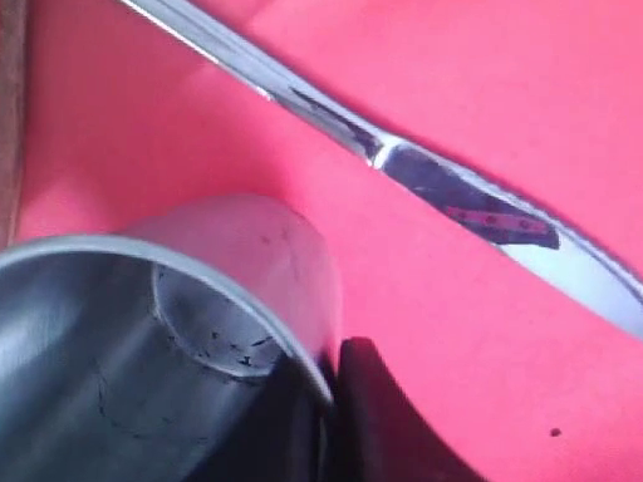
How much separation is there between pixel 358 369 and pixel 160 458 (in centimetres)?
6.9

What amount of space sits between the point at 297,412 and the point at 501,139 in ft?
0.361

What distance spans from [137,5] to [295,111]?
53 millimetres

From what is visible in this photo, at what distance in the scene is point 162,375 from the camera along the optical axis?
0.540 feet

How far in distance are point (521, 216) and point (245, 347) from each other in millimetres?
87

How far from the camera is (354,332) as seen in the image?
0.192 m

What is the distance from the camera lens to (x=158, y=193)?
18.8 cm

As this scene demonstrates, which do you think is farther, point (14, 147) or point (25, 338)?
point (14, 147)

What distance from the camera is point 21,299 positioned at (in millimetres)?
125

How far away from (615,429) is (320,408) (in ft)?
0.431

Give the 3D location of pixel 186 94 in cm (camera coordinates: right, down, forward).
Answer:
(-3.9, -4.2, 17.8)

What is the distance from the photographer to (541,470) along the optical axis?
19.8 centimetres

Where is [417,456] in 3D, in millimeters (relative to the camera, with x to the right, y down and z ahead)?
(12, 27, 79)

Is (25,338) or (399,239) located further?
(399,239)

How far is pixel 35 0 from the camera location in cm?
17.5

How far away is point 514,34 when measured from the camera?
16.1 centimetres

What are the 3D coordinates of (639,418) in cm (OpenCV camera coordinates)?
(9.5, 5.3, 18.9)

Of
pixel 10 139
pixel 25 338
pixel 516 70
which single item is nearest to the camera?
pixel 25 338

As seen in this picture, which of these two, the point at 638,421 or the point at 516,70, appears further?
the point at 638,421

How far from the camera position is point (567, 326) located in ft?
0.601

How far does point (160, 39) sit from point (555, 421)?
16.3 cm

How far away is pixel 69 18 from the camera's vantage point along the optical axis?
0.577 ft

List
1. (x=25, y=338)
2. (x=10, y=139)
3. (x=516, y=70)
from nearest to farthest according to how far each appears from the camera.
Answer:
(x=25, y=338) < (x=516, y=70) < (x=10, y=139)
